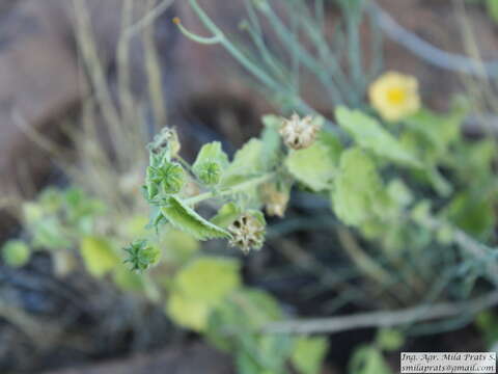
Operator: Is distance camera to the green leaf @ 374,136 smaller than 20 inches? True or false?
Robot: True.
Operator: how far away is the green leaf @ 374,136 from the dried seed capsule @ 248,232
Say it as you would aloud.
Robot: Two inches.
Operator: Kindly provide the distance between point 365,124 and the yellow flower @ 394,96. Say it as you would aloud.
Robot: Three inches.
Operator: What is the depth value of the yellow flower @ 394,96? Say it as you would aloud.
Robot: Twelve inches.
